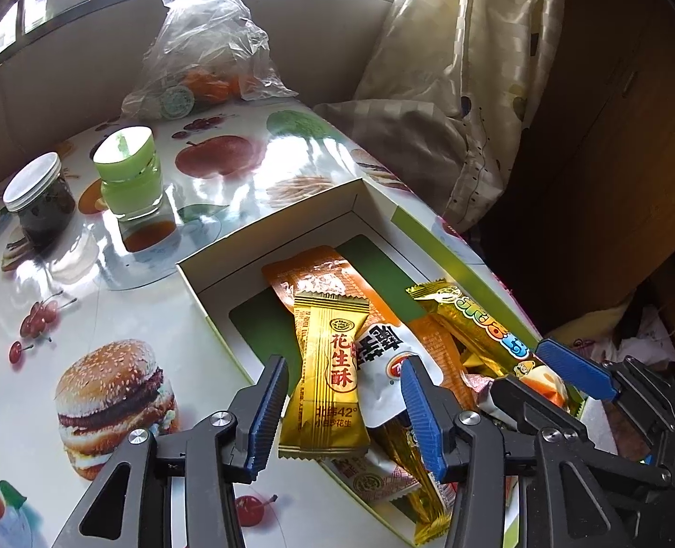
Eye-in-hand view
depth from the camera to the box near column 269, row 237 0.186 m
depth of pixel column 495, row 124 0.441 m
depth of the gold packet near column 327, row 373 0.114 m
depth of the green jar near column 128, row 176 0.165 m
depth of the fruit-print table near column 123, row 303 0.156 m
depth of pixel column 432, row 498 0.105 m
